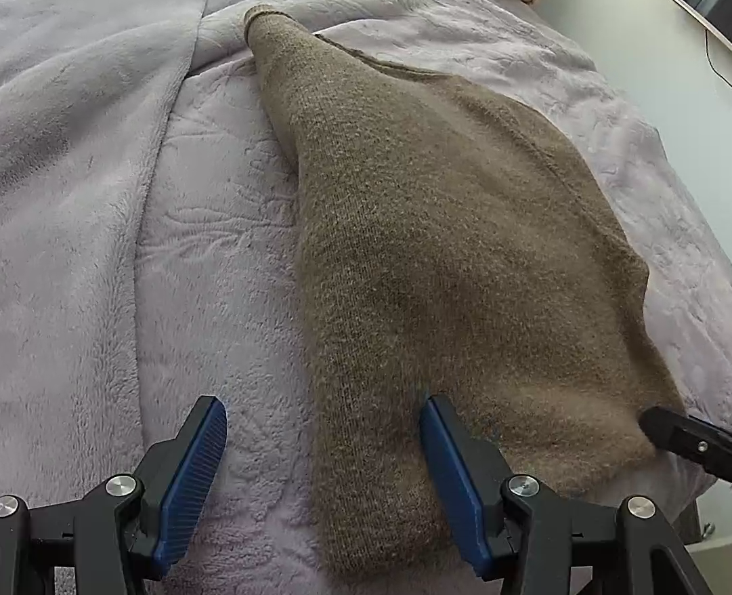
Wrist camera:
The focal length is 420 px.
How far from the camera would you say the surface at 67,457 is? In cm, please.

9.1 centimetres

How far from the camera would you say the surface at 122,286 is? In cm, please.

12.9 centimetres

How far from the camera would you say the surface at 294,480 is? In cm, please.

12.3 centimetres

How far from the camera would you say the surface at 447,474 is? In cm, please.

9.4 centimetres

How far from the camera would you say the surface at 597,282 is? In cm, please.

19.8 centimetres

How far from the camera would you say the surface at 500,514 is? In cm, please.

7.3 centimetres

